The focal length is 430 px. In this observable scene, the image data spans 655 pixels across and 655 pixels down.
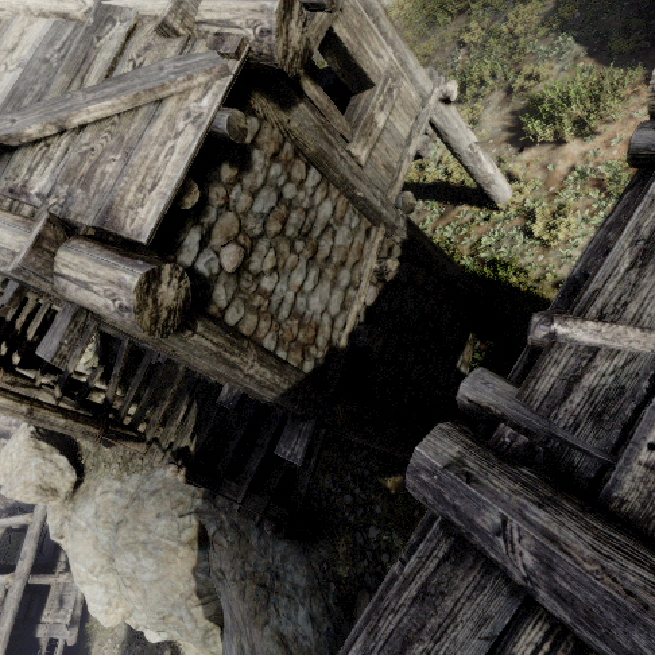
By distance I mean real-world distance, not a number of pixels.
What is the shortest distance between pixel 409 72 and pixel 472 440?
5.87 metres

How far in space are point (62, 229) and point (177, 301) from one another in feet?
3.52

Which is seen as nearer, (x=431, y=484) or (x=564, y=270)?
(x=431, y=484)

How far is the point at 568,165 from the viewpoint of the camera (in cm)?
805

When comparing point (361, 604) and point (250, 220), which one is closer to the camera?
point (250, 220)

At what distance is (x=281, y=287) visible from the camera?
15.8 ft

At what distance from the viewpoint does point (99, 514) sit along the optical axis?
1329 centimetres

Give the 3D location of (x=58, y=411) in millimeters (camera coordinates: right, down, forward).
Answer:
(-5006, 1551, 7819)

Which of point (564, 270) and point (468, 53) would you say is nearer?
point (564, 270)

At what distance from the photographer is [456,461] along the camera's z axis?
1799mm

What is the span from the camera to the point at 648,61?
7893 millimetres

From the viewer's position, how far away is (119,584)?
43.2 feet

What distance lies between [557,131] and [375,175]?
4848mm

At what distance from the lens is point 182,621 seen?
37.7 feet

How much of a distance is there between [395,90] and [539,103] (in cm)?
434

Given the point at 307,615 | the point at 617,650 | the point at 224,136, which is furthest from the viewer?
the point at 307,615

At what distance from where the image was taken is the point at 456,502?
5.70 ft

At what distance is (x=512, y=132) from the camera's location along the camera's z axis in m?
9.15

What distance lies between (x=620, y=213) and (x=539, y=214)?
20.1ft

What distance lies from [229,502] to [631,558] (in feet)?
28.1

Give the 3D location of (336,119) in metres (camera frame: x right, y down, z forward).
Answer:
(0.09, -2.57, 5.25)

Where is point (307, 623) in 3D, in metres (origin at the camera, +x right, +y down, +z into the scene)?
(-0.37, 5.20, 7.74)

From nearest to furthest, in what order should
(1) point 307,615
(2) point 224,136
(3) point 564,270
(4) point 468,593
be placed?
(4) point 468,593 → (2) point 224,136 → (3) point 564,270 → (1) point 307,615
